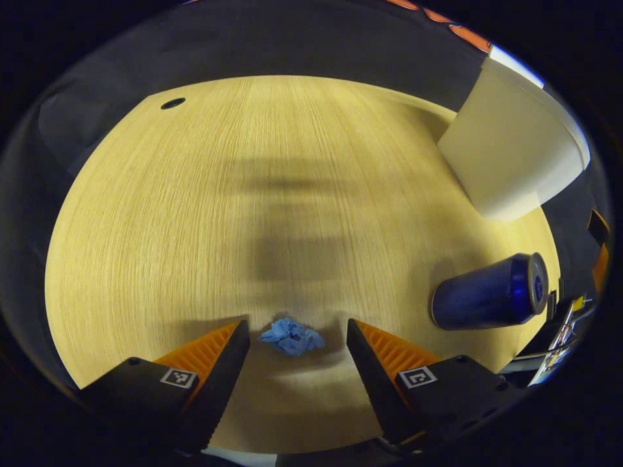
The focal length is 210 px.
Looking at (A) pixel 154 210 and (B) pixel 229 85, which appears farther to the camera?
(B) pixel 229 85

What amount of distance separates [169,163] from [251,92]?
0.780 ft

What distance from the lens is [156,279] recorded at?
152 mm

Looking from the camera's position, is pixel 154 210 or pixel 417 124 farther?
pixel 417 124

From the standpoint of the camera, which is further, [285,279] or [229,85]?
[229,85]

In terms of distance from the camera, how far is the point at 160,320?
0.138 metres

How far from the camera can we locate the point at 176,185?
0.195 metres

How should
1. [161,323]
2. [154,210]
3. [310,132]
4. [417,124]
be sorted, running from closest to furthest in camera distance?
[161,323]
[154,210]
[310,132]
[417,124]

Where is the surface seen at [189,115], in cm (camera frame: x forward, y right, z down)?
(25.1, -19.7, -22.8)

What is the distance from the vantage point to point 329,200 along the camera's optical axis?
215 mm

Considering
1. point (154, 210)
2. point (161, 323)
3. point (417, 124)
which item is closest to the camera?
point (161, 323)

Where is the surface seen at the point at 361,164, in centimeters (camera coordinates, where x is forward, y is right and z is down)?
(24.4, 6.5, -9.9)

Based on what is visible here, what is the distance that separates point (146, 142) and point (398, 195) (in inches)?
14.80

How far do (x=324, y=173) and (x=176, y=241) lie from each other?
0.179m

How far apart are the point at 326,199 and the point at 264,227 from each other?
73 mm

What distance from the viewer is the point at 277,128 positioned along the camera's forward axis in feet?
0.835

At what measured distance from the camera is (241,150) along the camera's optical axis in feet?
0.747

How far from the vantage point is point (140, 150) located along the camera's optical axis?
211 mm

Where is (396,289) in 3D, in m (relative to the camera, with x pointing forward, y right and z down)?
(0.187, 0.086, 0.062)

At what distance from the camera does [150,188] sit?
188 millimetres

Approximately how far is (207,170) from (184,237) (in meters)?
0.094

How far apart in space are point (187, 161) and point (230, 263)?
160 millimetres

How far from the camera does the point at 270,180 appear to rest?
0.214 metres
